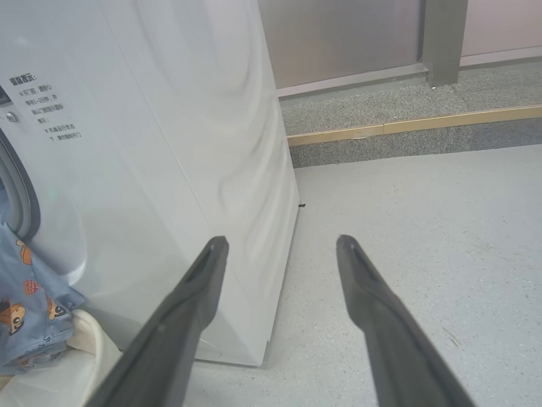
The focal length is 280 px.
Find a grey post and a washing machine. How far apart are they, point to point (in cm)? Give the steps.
Grey post: at (444, 21), depth ≈ 81.0 cm
Washing machine: at (110, 95), depth ≈ 19.4 cm
Difference in the image plane ≈ 76.1 cm
Depth difference = 81.0 - 19.4 = 61.6 cm
Straight-line distance = √(difference in the image plane² + depth difference²) = √(76.1² + 61.6²) = 97.9 cm
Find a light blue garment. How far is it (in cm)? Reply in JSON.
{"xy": [19, 340], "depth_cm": 34.1}
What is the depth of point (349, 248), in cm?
10.5
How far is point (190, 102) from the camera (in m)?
0.28
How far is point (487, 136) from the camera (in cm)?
75.9
